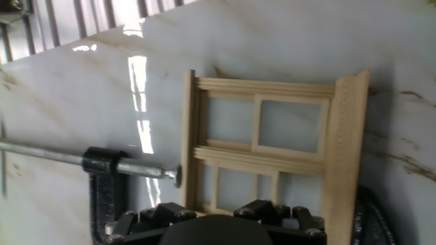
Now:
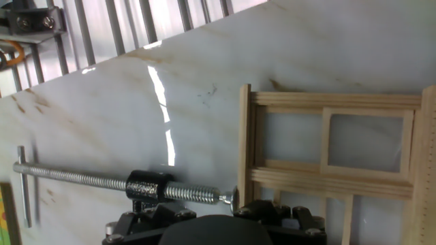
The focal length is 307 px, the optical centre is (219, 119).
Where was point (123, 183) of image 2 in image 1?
[80, 158]
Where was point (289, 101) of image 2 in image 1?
[227, 87]
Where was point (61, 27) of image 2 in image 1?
[29, 9]
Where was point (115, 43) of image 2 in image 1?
[78, 27]
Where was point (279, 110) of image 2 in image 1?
[219, 95]
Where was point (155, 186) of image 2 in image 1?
[109, 161]
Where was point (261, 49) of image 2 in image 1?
[207, 38]
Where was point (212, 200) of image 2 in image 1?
[159, 174]
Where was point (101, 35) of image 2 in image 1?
[66, 18]
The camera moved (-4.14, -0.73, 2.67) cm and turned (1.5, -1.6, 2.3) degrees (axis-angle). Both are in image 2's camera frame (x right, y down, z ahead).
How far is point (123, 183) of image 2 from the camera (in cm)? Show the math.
In image 1: (80, 158)
Lens distortion: small
Corrected for the turn = (80, 158) rotated by (-1.5, 1.6, -2.3) degrees = (92, 171)
Parallax in x = 92 - 123 = -31 px
Pixels from centre = 92 - 219 = -127 px
Depth = (focal length * move right - pixels from centre * move ahead) / parallax = (307 * (-4.14) - (-127) * 2.67) / (-31) = (-1270.98 - (-339.09)) / (-31) = -931.89 / (-31) = 30.1 cm
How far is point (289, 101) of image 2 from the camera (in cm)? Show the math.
In image 1: (227, 87)
Lens distortion: small
Corrected for the turn = (227, 87) rotated by (-1.5, 1.6, -2.3) degrees = (234, 95)
Parallax in x = 234 - 289 = -55 px
Pixels from centre = 234 - 219 = 15 px
Depth = (focal length * move right - pixels from centre * move ahead) / parallax = (307 * (-4.14) - 15 * 2.67) / (-55) = (-1270.98 - 40.05) / (-55) = -1311.03 / (-55) = 23.8 cm
